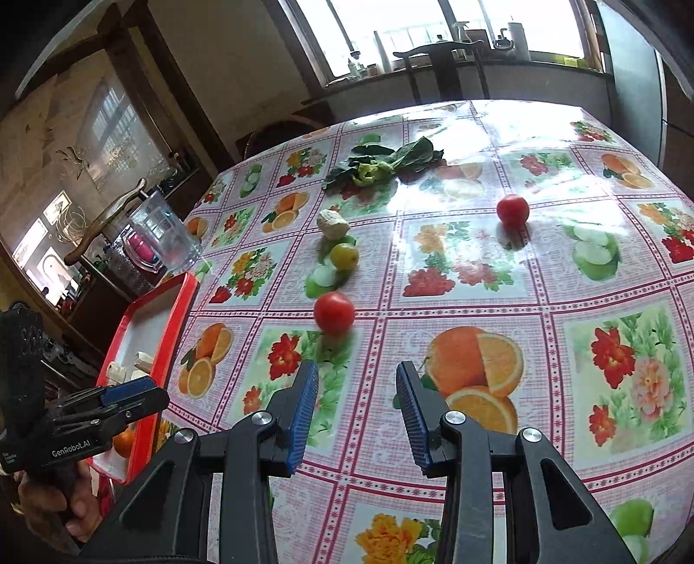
How broad is the yellow-green round fruit at (343, 255)? 26 mm
I'd like the distance from the camera to the red-rimmed white tray. 344 mm
How far does the yellow-green round fruit at (343, 255) lie from the point of view of this shot? 237 mm
